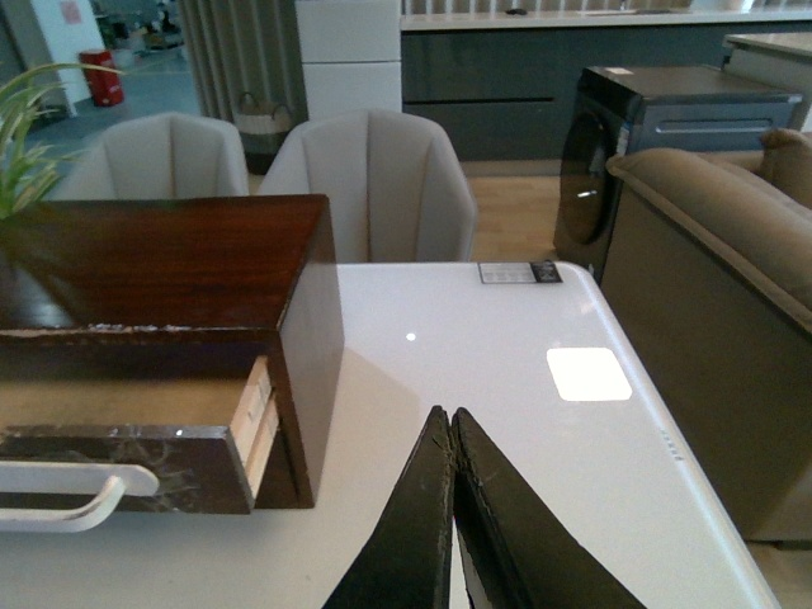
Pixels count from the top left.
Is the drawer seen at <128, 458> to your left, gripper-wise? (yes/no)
yes

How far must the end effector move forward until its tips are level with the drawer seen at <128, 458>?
approximately 13.7 cm

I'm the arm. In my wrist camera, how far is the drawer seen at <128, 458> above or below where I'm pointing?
down: 15.6 cm

